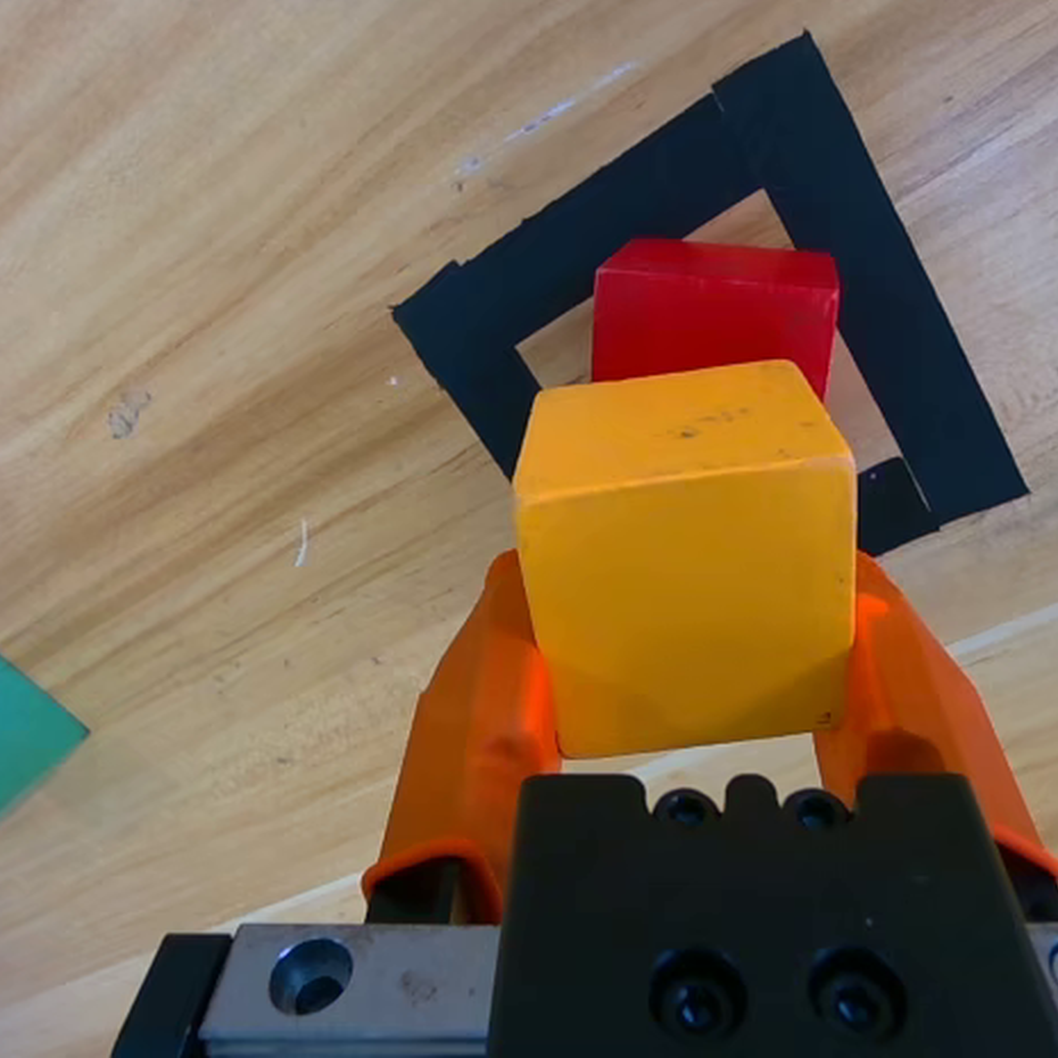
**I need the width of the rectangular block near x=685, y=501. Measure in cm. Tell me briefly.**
Approximately 4.2 centimetres.

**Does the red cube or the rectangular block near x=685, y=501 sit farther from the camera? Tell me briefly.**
Looks like the red cube.

